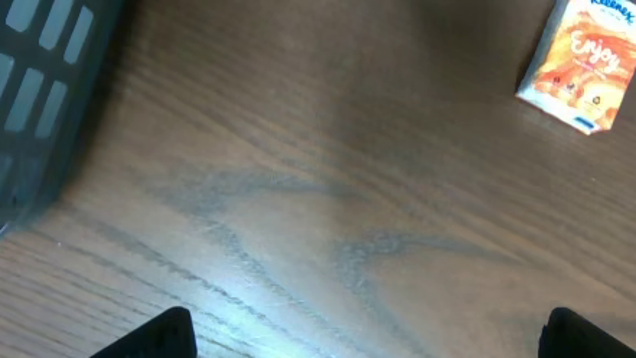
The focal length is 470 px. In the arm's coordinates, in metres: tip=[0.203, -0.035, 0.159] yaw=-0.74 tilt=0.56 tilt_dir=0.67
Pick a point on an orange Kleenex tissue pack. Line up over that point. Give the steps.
Orange Kleenex tissue pack: at (594, 38)
Where the gripper would land: (333, 258)
Gap right in the picture: about 0.140 m
Gap up in the picture: about 0.121 m
Picture right, in the arm's axes = (cos(yaw), sin(yaw)) = (cos(-0.74), sin(-0.74)) = (0.738, -0.674)
Picture up, in the arm's axes = (-sin(yaw), cos(yaw)) = (0.674, 0.738)
Move = gap right * picture right + gap up * picture up = 0.140 * (0.738, -0.674) + 0.121 * (0.674, 0.738) = (0.185, -0.005) m
New position = tip + move = (0.203, -0.035) + (0.185, -0.005) = (0.388, -0.040) m
Distance to move = sqrt(0.185^2 + (-0.005)^2) = 0.185 m
Lined up to begin with (within 0.02 m)? 0.185 >= 0.02, so no
